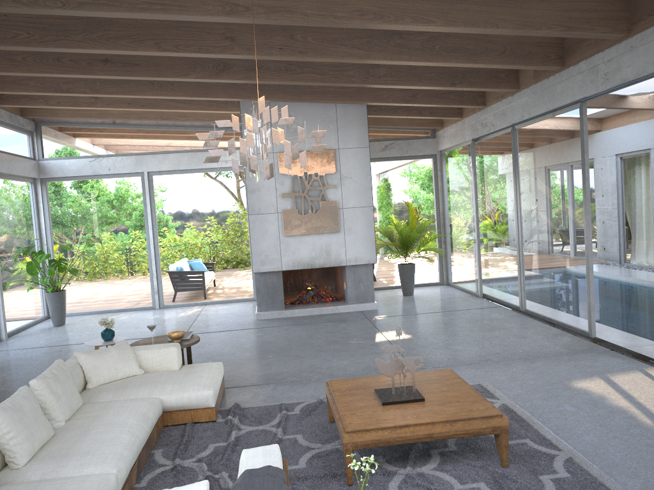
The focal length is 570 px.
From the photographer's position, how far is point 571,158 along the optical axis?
6766 millimetres

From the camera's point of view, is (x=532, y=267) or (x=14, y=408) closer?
(x=14, y=408)

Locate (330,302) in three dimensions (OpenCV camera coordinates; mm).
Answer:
(60, 994, 9738)

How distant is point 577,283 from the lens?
22.5ft

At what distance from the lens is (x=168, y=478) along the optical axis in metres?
3.74

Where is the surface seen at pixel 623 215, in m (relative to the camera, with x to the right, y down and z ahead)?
(6.61, -0.65, 12.64)

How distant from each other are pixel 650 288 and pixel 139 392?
8924 millimetres

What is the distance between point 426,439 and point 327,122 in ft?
21.4

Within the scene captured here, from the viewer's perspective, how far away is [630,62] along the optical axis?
5341mm

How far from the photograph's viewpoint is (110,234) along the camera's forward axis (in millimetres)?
10991

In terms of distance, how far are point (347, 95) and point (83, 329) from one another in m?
5.76

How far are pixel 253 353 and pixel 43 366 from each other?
8.70 ft

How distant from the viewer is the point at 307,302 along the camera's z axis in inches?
383

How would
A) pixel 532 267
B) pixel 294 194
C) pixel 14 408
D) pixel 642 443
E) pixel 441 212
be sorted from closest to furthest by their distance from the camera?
pixel 14 408
pixel 642 443
pixel 532 267
pixel 294 194
pixel 441 212

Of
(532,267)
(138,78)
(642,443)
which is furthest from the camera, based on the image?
(532,267)

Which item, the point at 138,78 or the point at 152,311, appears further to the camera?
the point at 152,311

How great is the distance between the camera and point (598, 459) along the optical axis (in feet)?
11.8

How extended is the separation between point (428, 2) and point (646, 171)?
8.80m

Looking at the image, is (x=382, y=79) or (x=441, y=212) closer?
(x=382, y=79)

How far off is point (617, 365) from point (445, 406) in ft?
8.82

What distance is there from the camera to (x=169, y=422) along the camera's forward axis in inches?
184

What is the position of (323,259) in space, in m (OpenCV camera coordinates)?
(-0.06, 0.24, 9.28)

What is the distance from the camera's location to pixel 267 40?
6102mm
